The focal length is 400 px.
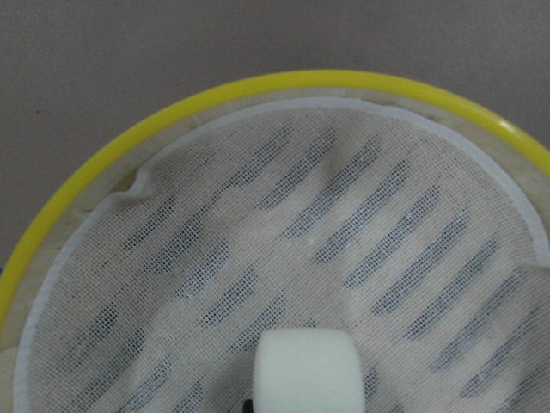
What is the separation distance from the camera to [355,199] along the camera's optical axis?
162 millimetres

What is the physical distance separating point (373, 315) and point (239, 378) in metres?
0.059

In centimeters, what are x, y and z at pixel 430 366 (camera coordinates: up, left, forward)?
(-6.2, -6.1, 15.7)

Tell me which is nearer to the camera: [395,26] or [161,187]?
[161,187]

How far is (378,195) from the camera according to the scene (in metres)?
0.161

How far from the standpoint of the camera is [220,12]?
0.196m

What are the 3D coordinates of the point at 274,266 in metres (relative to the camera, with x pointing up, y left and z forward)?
(-0.023, 0.000, 0.160)

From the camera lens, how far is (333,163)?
15.9 cm

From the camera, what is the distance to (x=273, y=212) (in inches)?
6.35

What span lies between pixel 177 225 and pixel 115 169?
0.035 meters

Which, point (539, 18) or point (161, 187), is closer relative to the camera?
point (161, 187)

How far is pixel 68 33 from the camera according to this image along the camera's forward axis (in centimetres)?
19.6

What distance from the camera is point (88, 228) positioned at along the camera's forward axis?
0.144 m

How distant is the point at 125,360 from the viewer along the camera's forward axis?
0.155 m

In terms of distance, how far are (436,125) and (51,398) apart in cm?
17.0

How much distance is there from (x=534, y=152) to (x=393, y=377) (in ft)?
0.316

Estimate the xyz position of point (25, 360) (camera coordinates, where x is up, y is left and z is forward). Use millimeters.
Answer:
(-53, 87, 138)

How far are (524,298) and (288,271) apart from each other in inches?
3.62

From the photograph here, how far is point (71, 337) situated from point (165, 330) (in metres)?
0.034

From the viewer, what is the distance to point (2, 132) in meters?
0.194

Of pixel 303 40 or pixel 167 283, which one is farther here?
pixel 303 40
